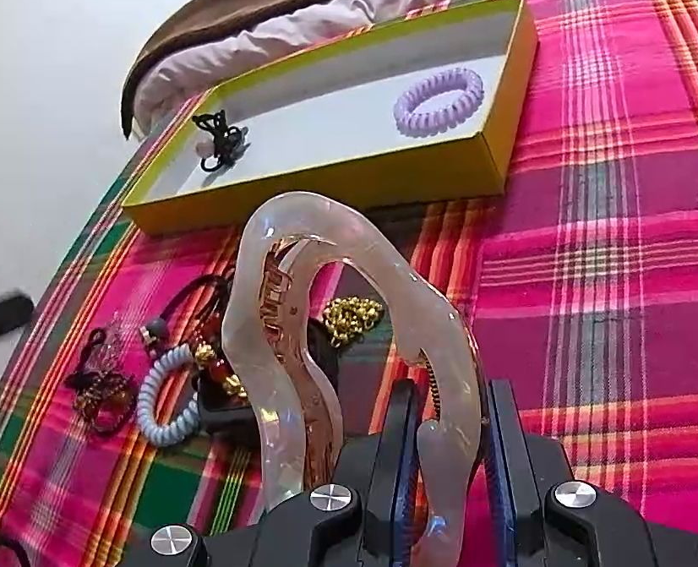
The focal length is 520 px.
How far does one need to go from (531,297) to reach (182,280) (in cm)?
21.5

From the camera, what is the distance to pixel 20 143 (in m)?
1.281

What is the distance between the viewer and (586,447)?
0.138 metres

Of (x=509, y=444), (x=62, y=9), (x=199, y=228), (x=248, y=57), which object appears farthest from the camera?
(x=62, y=9)

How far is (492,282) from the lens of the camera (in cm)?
19.4

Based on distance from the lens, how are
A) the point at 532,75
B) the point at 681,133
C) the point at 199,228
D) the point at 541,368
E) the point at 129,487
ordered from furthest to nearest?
the point at 199,228 > the point at 532,75 > the point at 129,487 > the point at 681,133 > the point at 541,368

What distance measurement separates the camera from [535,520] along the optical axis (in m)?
0.070

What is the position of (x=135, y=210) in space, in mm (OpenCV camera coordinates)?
(-154, -50, 348)

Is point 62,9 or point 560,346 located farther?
point 62,9

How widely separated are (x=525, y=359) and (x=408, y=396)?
72mm

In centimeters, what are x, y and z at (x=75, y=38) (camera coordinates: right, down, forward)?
(-93.7, -77.1, 140.3)

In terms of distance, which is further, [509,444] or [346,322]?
[346,322]

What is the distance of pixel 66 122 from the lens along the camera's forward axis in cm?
141.1

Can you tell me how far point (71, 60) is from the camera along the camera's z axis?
1.400 m

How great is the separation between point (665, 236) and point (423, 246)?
0.102 meters

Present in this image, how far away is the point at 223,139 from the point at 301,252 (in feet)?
0.902

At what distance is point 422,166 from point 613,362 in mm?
118

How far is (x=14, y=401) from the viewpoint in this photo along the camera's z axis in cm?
34.8

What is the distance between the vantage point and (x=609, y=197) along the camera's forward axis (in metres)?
0.190

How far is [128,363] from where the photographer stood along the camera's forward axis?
11.37 inches

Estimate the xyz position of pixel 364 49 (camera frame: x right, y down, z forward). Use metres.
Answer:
(0.006, -0.168, 0.349)

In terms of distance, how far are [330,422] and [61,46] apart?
1.744 m

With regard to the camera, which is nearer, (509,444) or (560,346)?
(509,444)
